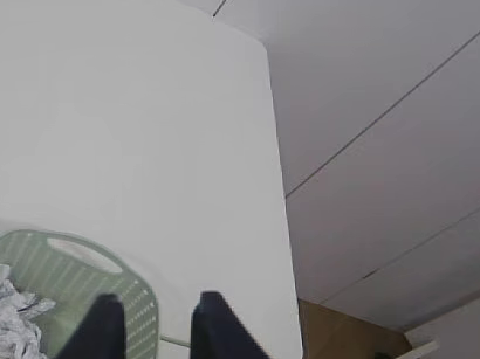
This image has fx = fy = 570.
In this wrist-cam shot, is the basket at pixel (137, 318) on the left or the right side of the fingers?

left

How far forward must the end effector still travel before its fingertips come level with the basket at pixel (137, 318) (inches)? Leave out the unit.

11.7

